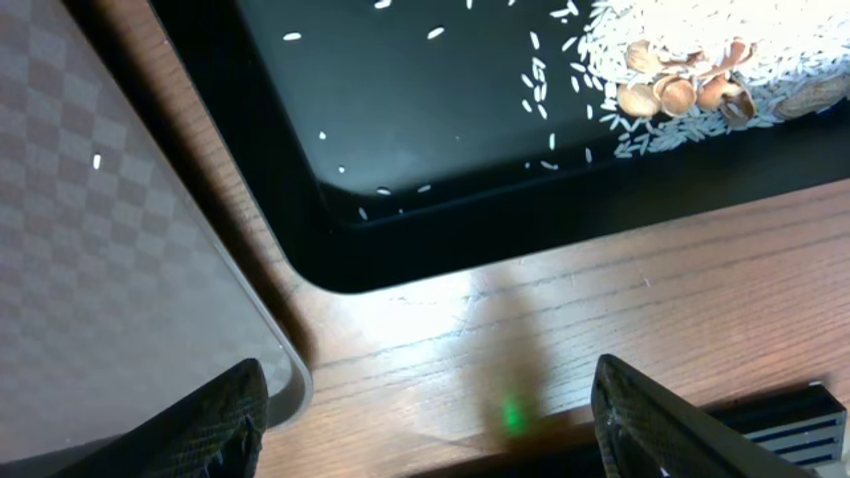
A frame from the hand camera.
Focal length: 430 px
Still short of the black tray @ (x=412, y=98) after the jaws advance 300 mm straight ahead? Answer in JSON.
=> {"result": false}
Estimate the left/right move needed to align the gripper with the black tray @ (x=412, y=98). [mm] Answer in JSON. Count right as positive.
=> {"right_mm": -4}
In the gripper frame, how far must I translate up or down so I'm aligned with the black tray @ (x=412, y=98) (mm)? Answer in JSON. Use signs: + is down.
=> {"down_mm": -49}
